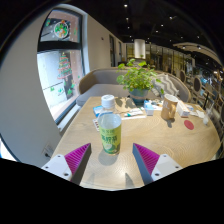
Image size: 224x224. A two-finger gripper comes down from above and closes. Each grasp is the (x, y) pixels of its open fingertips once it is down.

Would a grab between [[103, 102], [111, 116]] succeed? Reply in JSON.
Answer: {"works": true}

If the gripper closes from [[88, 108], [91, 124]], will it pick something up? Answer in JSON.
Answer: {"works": false, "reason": "misses"}

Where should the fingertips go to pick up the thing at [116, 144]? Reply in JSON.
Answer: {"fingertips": [[96, 108], [119, 113]]}

